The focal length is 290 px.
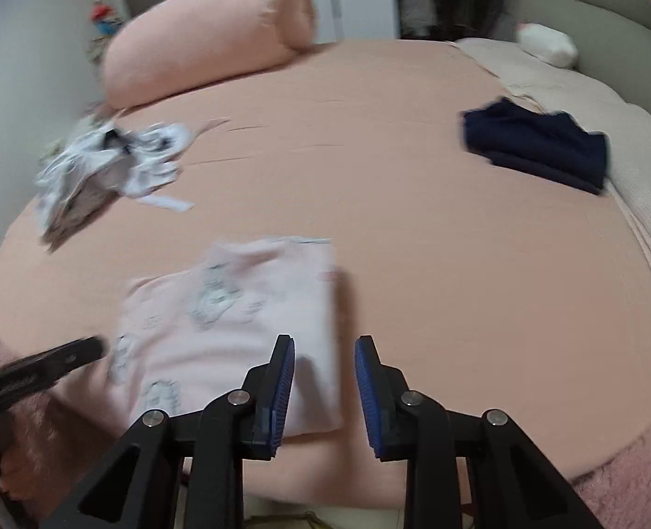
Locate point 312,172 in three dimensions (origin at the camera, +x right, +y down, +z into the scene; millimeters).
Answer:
(-15, -107, 321)

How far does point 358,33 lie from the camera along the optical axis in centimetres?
143.5

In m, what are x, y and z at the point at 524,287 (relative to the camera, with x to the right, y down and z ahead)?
(0.163, 0.017, 0.192)

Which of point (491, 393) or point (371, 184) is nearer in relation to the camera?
point (491, 393)

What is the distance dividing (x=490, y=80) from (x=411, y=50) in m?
0.370

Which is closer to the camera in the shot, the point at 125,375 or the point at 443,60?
the point at 125,375

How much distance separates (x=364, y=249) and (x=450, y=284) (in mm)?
77

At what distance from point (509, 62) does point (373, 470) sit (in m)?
0.995

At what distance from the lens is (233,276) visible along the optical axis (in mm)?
185

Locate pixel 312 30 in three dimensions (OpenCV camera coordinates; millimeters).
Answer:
(-41, -838, 768)

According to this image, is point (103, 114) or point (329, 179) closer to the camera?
point (329, 179)

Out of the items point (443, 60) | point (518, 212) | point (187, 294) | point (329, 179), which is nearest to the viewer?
point (187, 294)

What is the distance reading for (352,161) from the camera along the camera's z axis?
324 millimetres

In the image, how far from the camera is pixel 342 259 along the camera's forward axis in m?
0.236

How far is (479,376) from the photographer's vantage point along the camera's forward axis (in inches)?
6.28

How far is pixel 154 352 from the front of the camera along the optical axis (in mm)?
171

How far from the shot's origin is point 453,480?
46mm

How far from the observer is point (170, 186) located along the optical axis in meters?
0.362

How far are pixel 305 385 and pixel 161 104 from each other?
1.036m

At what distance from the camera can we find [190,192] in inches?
13.38

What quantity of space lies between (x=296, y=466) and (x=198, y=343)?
100 millimetres

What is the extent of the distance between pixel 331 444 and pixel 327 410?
3.2cm

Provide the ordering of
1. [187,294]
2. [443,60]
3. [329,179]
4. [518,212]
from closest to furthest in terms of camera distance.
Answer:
[187,294]
[518,212]
[329,179]
[443,60]
